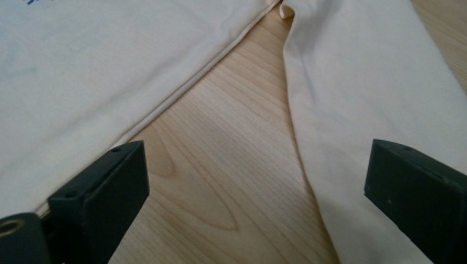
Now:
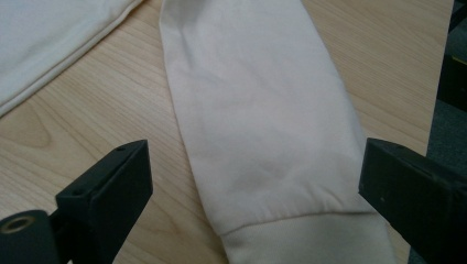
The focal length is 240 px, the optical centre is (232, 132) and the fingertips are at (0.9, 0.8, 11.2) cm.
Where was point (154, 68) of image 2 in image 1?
[272, 98]
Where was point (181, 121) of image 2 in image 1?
[307, 165]
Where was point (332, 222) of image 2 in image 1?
out of view
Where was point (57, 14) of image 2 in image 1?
[180, 34]
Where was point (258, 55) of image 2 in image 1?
[383, 93]
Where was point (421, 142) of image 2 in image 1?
out of view
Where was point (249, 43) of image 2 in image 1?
[372, 77]
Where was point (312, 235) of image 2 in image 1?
out of view
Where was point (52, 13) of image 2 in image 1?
[175, 33]
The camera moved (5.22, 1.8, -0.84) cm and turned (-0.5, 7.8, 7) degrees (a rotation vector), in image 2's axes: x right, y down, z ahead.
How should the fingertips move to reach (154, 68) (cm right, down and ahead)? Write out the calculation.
Match in image 1: (272, 98)
Lens distortion: small
With the camera's turn undone = (272, 98) rotated by (0.5, -7.8, -7) degrees = (235, 94)
Parallax in x = 235 − 154 = 81 px
Pixels from centre = 235 − 232 = 3 px
Depth = (focal length × move right − pixels from centre × move ahead) / parallax = (240 × 5.22 − 3 × (-0.84)) / 81 = (1252.8 − (-2.52)) / 81 = 1255.32 / 81 = 15.5 cm
Right of the camera = (x − centre x) × depth / focal length = (154 − 232) × 15.5 / 240 = -5.0 cm
Down from the camera = (y − centre y) × depth / focal length = (68 − 132) × 15.5 / 240 = -4.1 cm
From the fingertips = (right, down, depth) − fingertips = (-5.0, -4.1, 15.5) − (0.9, 0.8, 11.2) = (-5.9, -4.9, 4.3) cm
Between the fingers? no
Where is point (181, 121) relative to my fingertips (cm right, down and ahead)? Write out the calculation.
Match in image 1: (307, 165)
Lens distortion: small
With the camera's turn undone = (307, 165) rotated by (0.5, -7.8, -7) degrees = (276, 155)
Parallax in x = 276 − 181 = 95 px
Pixels from centre = 276 − 232 = 44 px
Depth = (focal length × move right − pixels from centre × move ahead) / parallax = (240 × 5.22 − 44 × (-0.84)) / 95 = (1252.8 − (-36.96)) / 95 = 1289.76 / 95 = 13.6 cm
Right of the camera = (x − centre x) × depth / focal length = (181 − 232) × 13.6 / 240 = -2.9 cm
Down from the camera = (y − centre y) × depth / focal length = (121 − 132) × 13.6 / 240 = -0.6 cm
From the fingertips = (right, down, depth) − fingertips = (-2.9, -0.6, 13.6) − (0.9, 0.8, 11.2) = (-3.8, -1.4, 2.4) cm
Between the fingers? no
